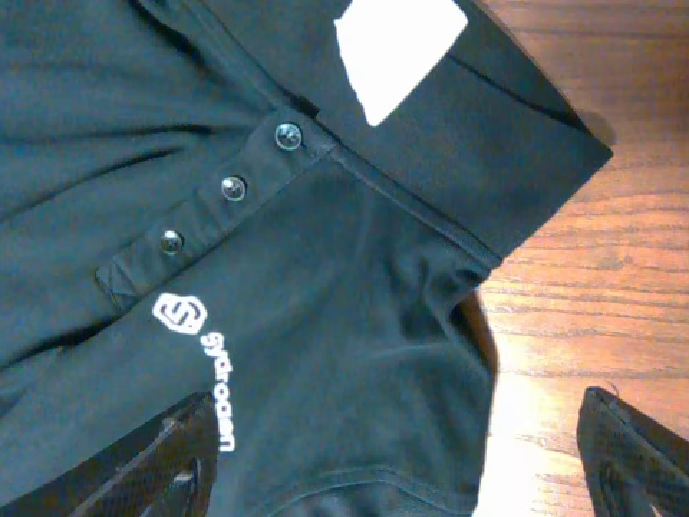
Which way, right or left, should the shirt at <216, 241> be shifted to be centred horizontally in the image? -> right
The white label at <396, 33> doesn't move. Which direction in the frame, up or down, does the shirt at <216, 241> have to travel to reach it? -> up
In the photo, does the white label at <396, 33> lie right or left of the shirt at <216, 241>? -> right
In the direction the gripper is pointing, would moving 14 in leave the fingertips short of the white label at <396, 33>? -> no
